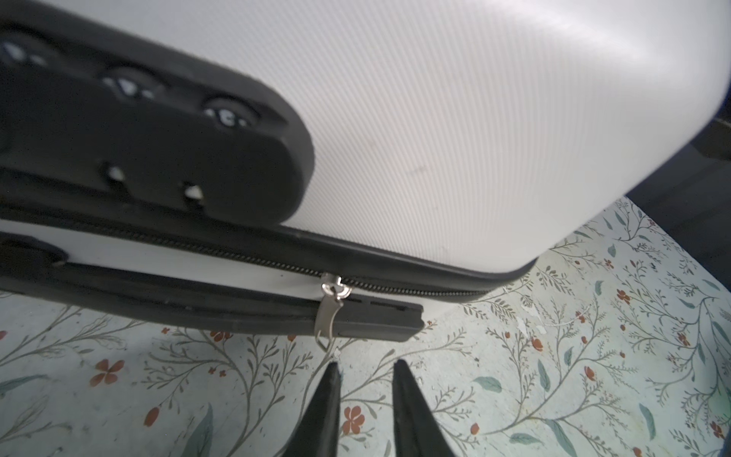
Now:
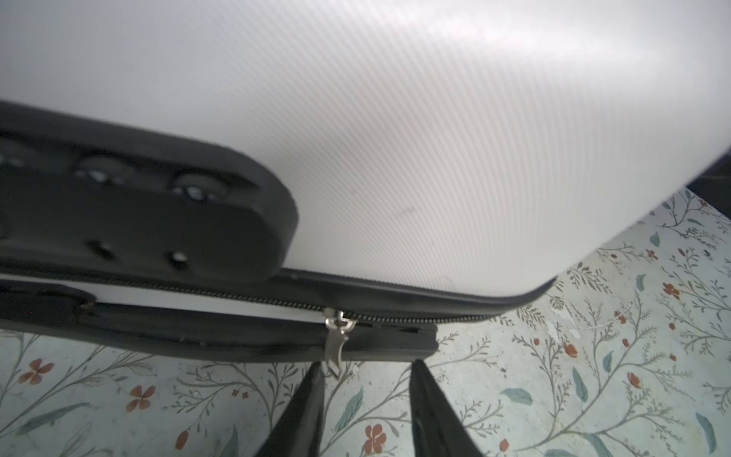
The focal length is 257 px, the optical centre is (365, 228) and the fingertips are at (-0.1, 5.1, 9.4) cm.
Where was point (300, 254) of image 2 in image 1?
[307, 212]
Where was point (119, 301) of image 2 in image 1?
[95, 262]
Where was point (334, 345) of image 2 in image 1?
[326, 314]
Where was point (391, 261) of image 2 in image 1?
[395, 226]
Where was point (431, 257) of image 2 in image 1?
[432, 224]
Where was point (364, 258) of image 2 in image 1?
[369, 221]
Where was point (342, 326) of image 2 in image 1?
[338, 292]
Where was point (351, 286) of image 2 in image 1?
[352, 250]
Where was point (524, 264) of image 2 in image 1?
[512, 237]
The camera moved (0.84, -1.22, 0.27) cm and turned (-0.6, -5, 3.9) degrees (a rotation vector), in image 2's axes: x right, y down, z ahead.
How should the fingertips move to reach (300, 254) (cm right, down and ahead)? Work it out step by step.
Same point in image 1: (307, 212)
Lens distortion: small
Corrected for the turn = (307, 212) rotated by (0.6, 5, -3.9) degrees = (329, 213)
Parallax in y = 213 − 254 = -41 px
Pixels from centre = 213 − 228 = -15 px
Depth = (focal length × move down − pixels from centre × move ahead) / parallax = (257 × (-1.22) − (-15) × 0.27) / (-41) = (-313.54 − (-4.05)) / (-41) = -309.49 / (-41) = 7.5 cm
Right of the camera = (x − centre x) × depth / focal length = (300 − 365) × 7.5 / 257 = -1.9 cm
Down from the camera = (y − centre y) × depth / focal length = (254 − 228) × 7.5 / 257 = 0.8 cm
Offset = (right, down, depth) − fingertips = (-1.9, 0.8, 7.5) − (-0.1, 5.1, 9.4) = (-1.8, -4.3, -1.9) cm
Between the fingers? no
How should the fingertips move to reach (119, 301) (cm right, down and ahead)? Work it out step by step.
Same point in image 1: (95, 262)
Lens distortion: small
Corrected for the turn = (95, 262) rotated by (0.6, 5, -3.9) degrees = (141, 273)
Parallax in y = 273 − 301 = -28 px
Pixels from centre = 273 − 228 = 45 px
Depth = (focal length × move down − pixels from centre × move ahead) / parallax = (257 × (-1.22) − 45 × 0.27) / (-28) = (-313.54 − 12.15) / (-28) = -325.69 / (-28) = 11.6 cm
Right of the camera ≈ -11.2 cm
Down from the camera ≈ 3.1 cm
Offset = (right, down, depth) − fingertips = (-11.2, 3.1, 11.6) − (-0.1, 5.1, 9.4) = (-11.1, -2.0, 2.2) cm
Between the fingers? no
